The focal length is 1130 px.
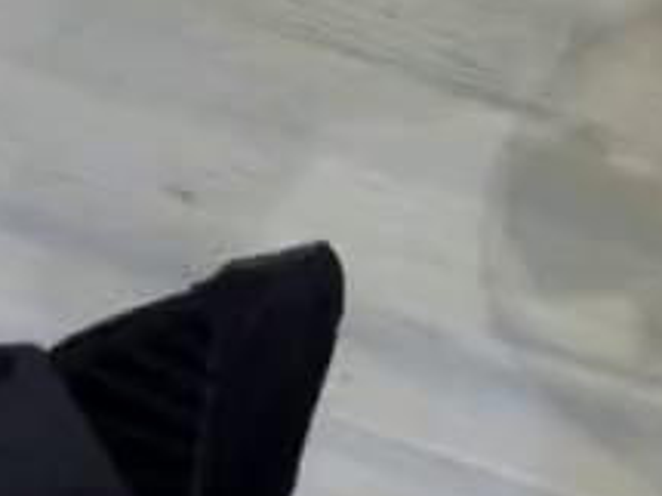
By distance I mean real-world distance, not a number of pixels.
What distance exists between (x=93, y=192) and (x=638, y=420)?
242 mm

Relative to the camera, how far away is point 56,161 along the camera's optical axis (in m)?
0.494

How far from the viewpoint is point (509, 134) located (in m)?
0.446

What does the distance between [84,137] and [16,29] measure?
0.164 feet

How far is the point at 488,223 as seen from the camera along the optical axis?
45.5 centimetres

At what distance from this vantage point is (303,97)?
0.464m

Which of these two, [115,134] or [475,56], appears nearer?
[475,56]

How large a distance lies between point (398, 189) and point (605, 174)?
0.275 ft

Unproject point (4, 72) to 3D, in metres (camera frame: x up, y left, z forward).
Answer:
(0.072, 0.127, 0.492)

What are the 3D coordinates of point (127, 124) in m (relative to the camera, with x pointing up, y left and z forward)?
(0.050, 0.079, 0.483)

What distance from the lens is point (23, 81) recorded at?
491 mm

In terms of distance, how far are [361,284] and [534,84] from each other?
10.9cm

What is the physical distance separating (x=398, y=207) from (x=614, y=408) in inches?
4.78

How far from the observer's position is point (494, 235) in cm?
45.5

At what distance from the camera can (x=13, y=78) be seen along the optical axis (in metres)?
0.491

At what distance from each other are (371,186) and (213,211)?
0.215 ft

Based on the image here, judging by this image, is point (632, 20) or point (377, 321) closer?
point (632, 20)

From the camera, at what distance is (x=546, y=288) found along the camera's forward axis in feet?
1.491

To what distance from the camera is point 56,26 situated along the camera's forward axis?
0.482 meters

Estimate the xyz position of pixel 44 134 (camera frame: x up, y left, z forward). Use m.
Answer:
(0.047, 0.112, 0.493)

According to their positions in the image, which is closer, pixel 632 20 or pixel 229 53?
pixel 632 20
